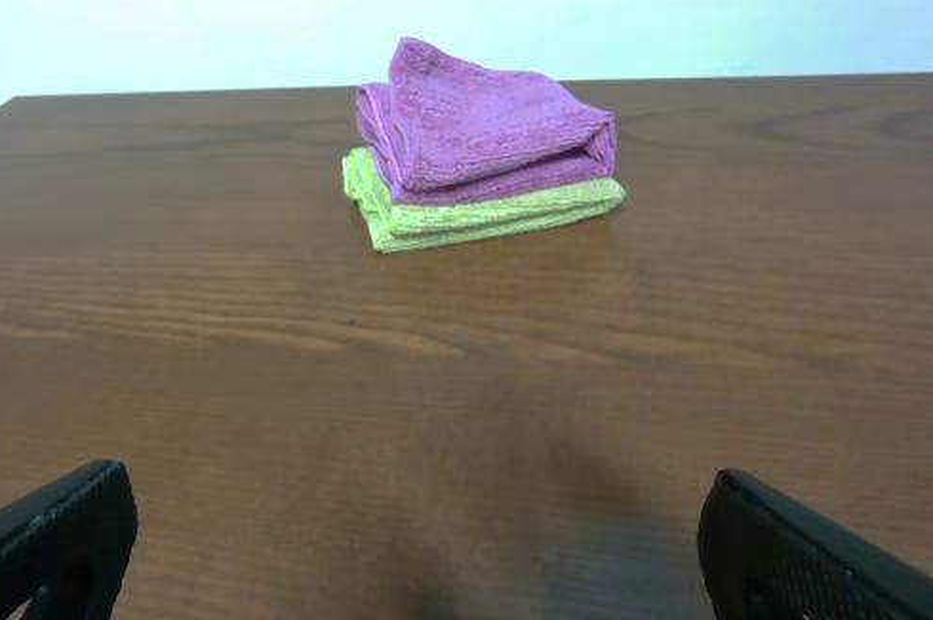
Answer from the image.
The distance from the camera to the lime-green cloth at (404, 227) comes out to 37 centimeters.
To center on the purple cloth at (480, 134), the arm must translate right.
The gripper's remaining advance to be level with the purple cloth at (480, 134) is 29 centimeters.
